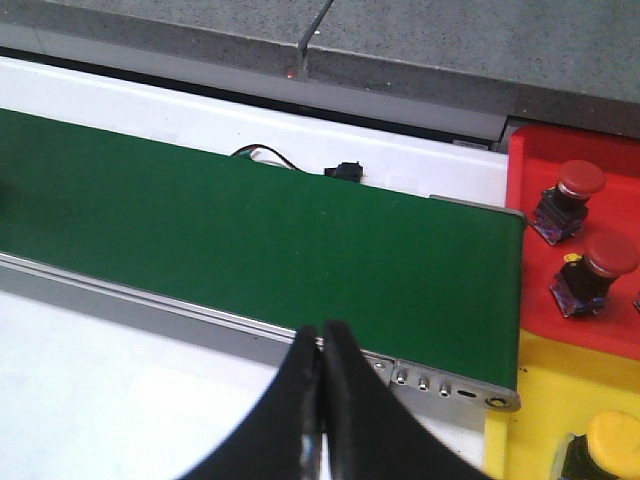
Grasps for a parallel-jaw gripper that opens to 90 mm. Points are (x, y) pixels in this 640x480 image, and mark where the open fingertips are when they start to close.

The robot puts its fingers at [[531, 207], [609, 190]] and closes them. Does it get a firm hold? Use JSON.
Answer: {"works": true}

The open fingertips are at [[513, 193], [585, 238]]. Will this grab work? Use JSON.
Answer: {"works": false, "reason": "misses"}

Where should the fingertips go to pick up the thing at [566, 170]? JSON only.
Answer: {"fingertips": [[537, 182], [603, 211]]}

